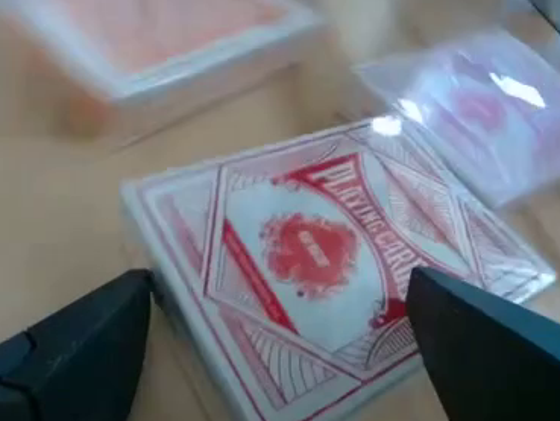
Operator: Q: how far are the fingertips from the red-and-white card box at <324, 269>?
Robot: 0.4 inches
